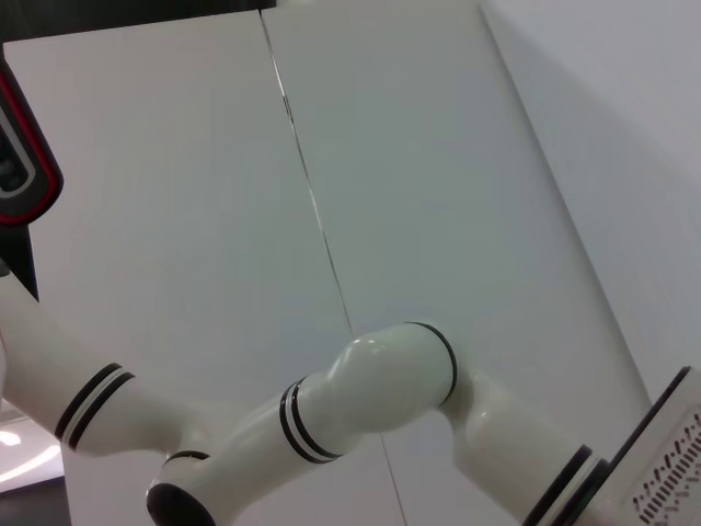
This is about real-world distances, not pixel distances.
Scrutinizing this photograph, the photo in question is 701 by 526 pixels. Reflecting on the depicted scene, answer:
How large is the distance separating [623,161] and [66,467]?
79.8 centimetres

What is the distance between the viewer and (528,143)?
104.8 cm

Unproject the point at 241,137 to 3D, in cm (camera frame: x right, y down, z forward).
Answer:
(-17.4, -19.0, 99.1)

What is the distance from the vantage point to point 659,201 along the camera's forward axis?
2.732 feet

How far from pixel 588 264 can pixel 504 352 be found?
0.641 ft

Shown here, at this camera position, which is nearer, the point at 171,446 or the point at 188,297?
the point at 171,446

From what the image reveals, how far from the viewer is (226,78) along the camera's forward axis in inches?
40.40

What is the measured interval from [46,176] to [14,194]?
0.021 metres

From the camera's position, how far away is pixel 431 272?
946mm

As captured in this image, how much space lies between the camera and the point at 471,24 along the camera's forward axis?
3.692 ft

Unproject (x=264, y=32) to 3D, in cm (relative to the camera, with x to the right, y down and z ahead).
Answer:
(-14.8, -36.8, 105.7)

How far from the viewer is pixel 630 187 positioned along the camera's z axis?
87.8 centimetres

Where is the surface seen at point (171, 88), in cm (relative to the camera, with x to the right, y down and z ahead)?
(-28.1, -26.6, 100.6)

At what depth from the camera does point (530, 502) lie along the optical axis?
456 millimetres

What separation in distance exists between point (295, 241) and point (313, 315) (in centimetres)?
11.2

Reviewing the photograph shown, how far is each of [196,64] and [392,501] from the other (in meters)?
0.699

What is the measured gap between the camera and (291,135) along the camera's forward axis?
3.290 feet

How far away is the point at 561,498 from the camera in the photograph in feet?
1.473

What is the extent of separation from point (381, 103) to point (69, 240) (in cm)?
50.1

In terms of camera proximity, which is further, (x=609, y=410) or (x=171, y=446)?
(x=609, y=410)
